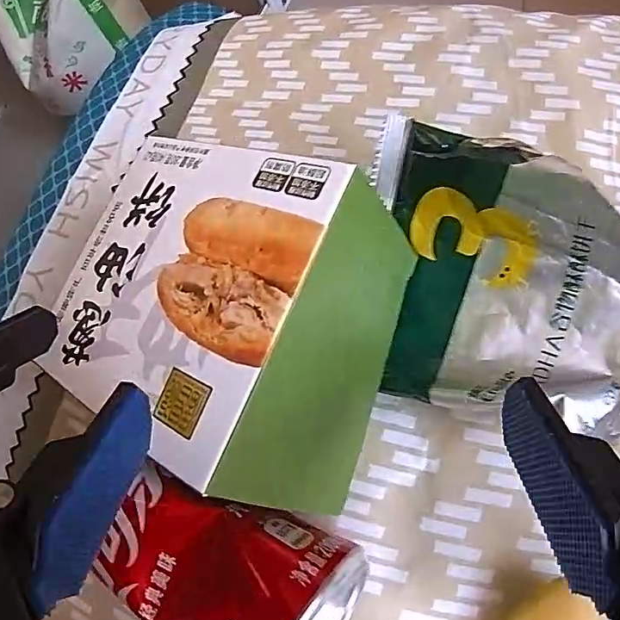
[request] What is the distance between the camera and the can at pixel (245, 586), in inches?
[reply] 4.8 inches
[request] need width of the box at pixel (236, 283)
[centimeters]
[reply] 11.1 centimeters
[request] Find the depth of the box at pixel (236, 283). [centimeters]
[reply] 14.2 centimeters
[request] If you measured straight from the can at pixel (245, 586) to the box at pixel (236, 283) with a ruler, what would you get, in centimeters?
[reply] 8.5 centimeters
